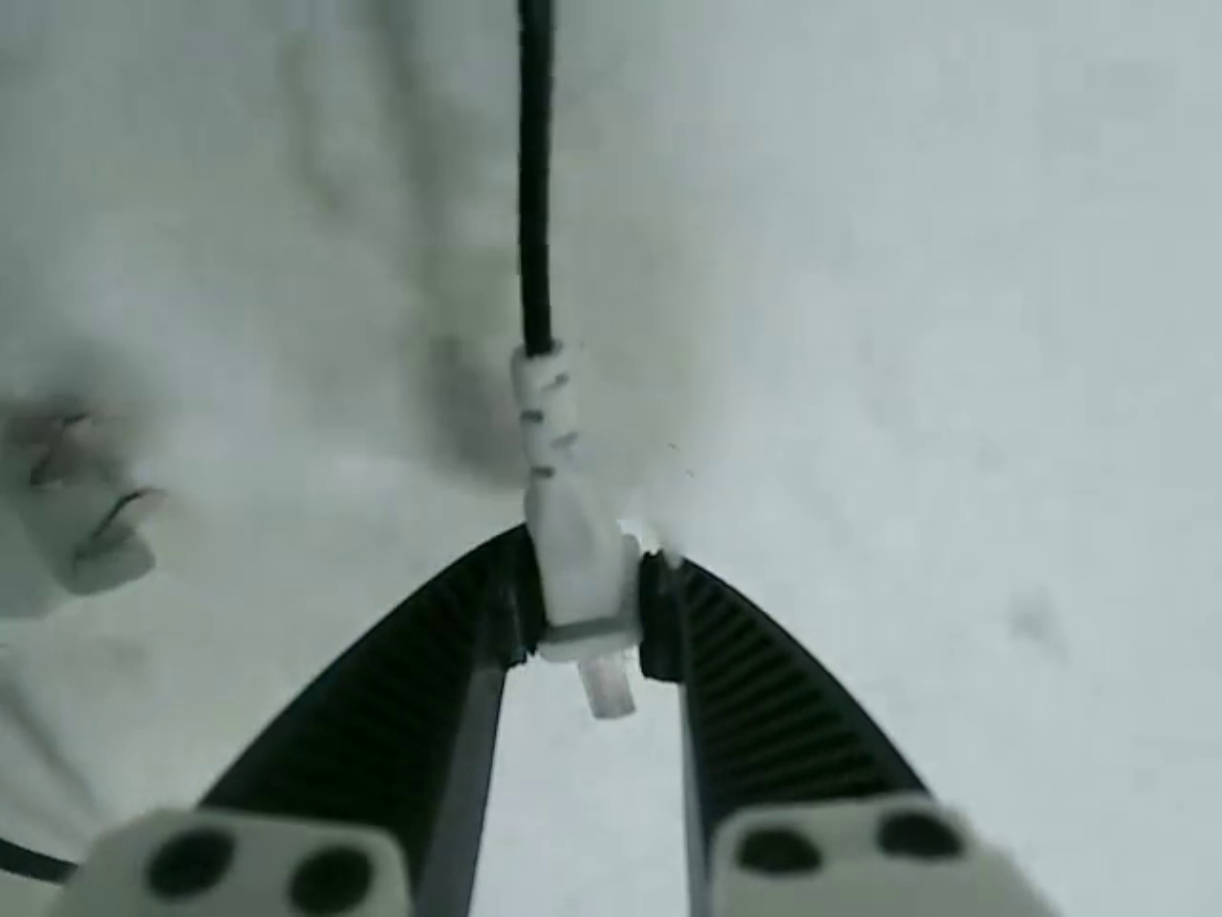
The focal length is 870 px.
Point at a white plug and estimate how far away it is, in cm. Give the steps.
Location: (587, 558)
Edge pixels: (531, 536), (619, 527)
Span in the image = sqrt((619 - 531)^2 + (536 - 527)^2) = 88 px
Physical span ≈ 1.2 cm
Depth = focal length * physical span / span in the image = 870 * 1.2 / 88 = 11.9 cm
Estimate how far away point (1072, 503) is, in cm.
13.5
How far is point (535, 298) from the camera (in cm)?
11.4
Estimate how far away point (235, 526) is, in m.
0.134
